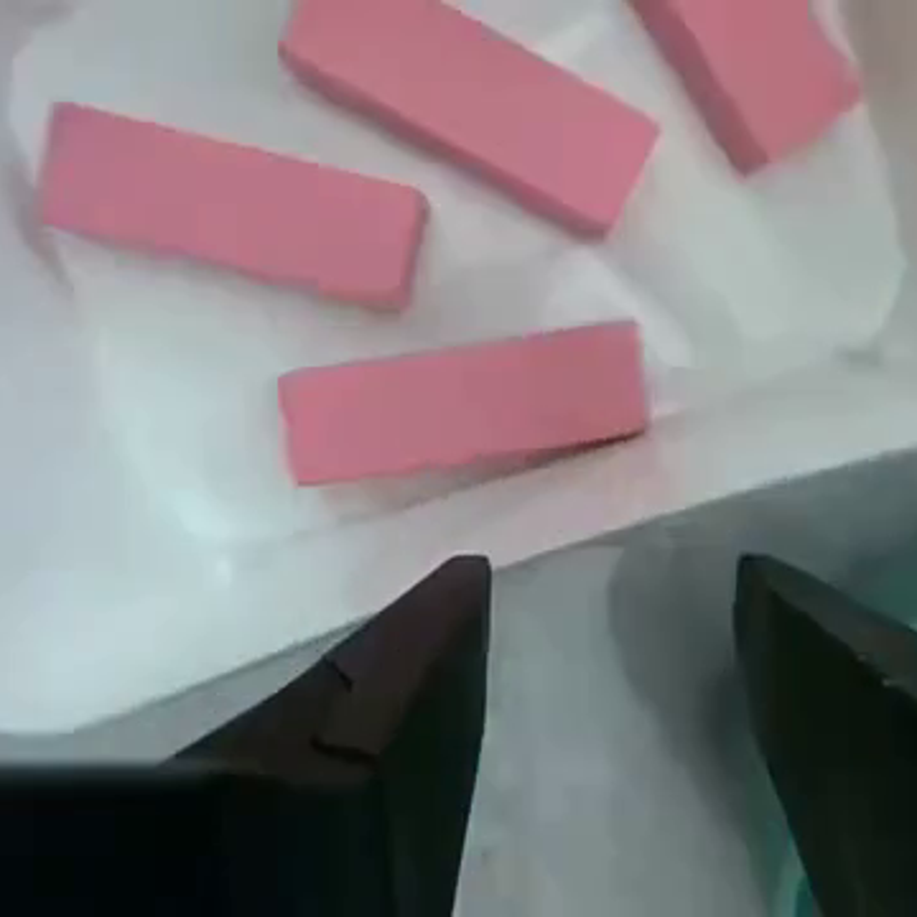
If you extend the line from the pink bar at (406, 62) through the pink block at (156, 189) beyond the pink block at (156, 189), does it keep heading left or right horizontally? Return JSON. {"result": "left"}
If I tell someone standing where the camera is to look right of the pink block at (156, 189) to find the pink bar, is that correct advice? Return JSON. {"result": "yes"}
